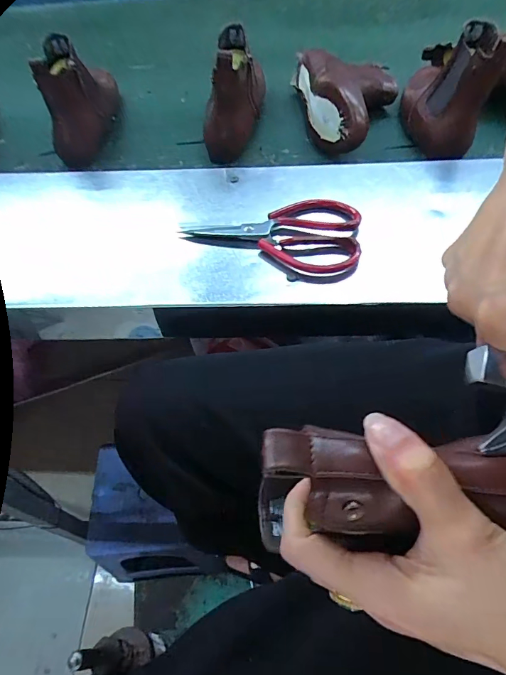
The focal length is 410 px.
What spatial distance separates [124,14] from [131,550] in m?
1.157

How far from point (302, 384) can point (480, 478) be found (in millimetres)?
239

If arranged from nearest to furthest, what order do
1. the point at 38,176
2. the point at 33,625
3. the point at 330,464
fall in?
1. the point at 330,464
2. the point at 38,176
3. the point at 33,625

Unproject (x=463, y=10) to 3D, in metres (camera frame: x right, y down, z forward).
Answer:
(0.474, -0.737, 0.918)

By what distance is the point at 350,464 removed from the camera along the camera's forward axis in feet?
0.561

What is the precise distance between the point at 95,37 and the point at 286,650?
1.193 m

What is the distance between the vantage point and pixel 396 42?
90.2cm

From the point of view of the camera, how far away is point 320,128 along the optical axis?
0.580 metres

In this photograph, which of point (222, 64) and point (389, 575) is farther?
point (222, 64)

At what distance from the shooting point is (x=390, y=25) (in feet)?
2.976

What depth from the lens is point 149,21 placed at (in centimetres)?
92.1

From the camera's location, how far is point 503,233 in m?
0.179

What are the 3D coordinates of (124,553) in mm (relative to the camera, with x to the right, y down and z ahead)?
(-241, 406, 767)

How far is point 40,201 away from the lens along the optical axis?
0.533m

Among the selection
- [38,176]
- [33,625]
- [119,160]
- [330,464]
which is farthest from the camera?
[33,625]

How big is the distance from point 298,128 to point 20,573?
1124 millimetres

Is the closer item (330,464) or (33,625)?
(330,464)

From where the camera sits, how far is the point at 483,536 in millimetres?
156

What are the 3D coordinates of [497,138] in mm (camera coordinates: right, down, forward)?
(342, -279, 570)

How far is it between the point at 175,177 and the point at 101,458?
23.88 inches

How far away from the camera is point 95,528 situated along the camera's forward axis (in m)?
0.778

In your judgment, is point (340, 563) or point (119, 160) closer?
point (340, 563)

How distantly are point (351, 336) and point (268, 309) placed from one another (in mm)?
88
